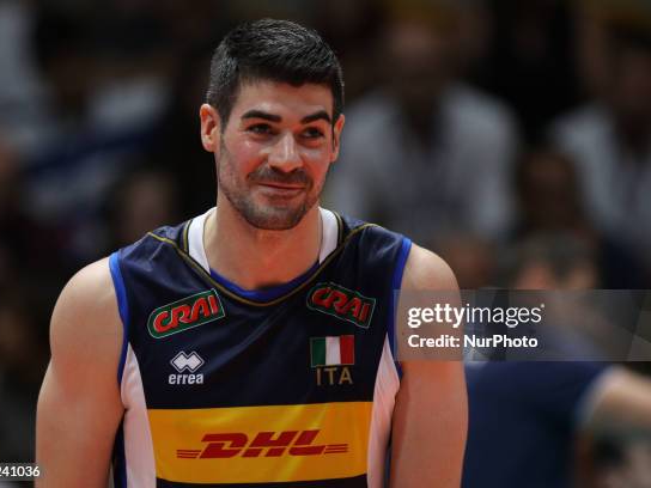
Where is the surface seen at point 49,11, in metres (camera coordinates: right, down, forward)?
(-1.87, -1.58, 16.91)

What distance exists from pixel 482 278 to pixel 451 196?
127 inches

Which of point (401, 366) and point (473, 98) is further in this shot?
point (473, 98)

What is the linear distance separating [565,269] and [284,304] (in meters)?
3.44

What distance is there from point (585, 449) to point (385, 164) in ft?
17.4

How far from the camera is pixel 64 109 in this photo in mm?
16486

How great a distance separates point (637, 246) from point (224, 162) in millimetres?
9082

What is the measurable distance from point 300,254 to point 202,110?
490 millimetres

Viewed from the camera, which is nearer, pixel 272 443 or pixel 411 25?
pixel 272 443

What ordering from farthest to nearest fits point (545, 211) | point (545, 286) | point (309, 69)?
point (545, 211), point (545, 286), point (309, 69)

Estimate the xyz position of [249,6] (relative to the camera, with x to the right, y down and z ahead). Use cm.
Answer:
(-54, -167, 1759)

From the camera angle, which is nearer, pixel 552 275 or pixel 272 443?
pixel 272 443

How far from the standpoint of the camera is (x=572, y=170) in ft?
50.2

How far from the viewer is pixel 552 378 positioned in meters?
9.51

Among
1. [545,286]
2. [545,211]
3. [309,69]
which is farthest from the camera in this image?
[545,211]

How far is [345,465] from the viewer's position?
687 cm

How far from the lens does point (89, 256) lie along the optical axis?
15126mm

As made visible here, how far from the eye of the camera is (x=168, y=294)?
697cm

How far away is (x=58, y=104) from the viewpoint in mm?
16517

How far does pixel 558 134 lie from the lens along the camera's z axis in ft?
53.3

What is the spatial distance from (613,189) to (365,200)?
173 cm

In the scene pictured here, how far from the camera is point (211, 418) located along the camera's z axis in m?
6.80

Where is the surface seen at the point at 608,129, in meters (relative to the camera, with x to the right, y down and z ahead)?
(1.83, -0.74, 16.11)
